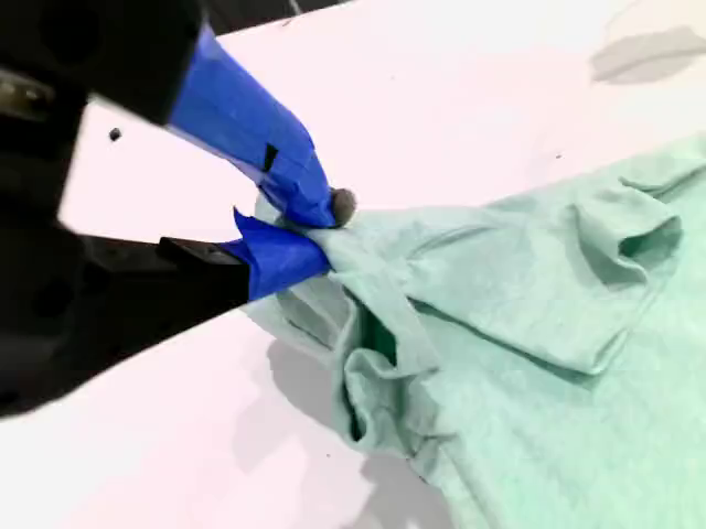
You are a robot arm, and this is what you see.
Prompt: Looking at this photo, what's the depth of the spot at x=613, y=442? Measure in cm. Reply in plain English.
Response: The spot at x=613, y=442 sits 14.9 cm from the camera.

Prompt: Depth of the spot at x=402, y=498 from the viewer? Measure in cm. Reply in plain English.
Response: The camera is separated from the spot at x=402, y=498 by 17.4 cm.

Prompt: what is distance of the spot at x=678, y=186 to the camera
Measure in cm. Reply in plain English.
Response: The distance from the camera to the spot at x=678, y=186 is 19.8 cm.

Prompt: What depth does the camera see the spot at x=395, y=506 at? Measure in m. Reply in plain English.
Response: The spot at x=395, y=506 appears at a camera distance of 0.173 m.

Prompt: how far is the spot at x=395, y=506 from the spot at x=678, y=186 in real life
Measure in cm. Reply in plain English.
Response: The actual distance between the spot at x=678, y=186 and the spot at x=395, y=506 is close to 17.6 cm.

